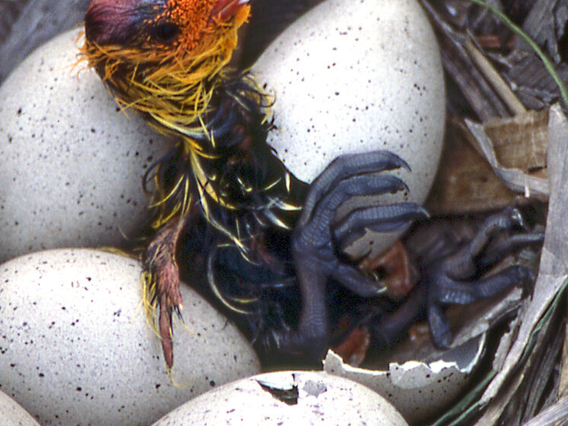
The broken eggshell fragment at (x=417, y=379) sits 198 mm from the camera.
